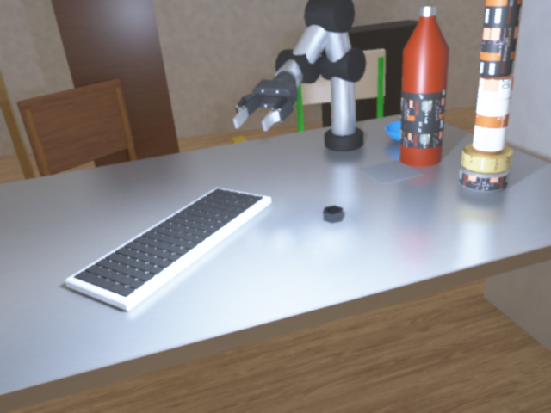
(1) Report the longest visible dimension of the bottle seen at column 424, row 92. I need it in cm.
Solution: 31.2
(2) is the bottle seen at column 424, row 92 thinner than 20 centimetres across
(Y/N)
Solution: Y
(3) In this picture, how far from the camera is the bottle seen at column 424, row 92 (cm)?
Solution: 92.6
